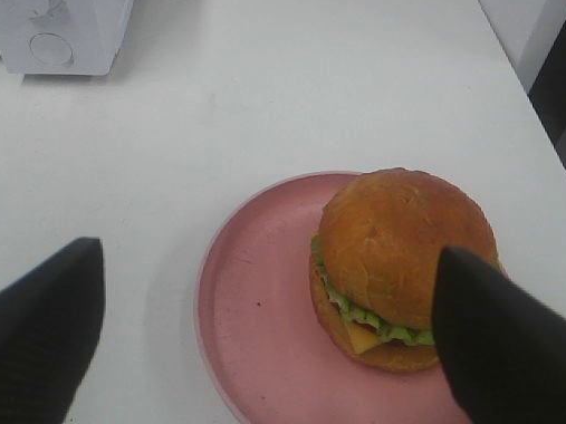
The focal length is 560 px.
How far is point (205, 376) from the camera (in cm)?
34.7
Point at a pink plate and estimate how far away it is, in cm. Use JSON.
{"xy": [255, 325], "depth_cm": 36.5}
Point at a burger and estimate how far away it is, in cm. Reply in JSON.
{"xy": [401, 267], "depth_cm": 29.9}
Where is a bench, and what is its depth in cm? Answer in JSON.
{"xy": [287, 68], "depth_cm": 55.0}
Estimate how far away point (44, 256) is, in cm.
40.1
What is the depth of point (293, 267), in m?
0.395
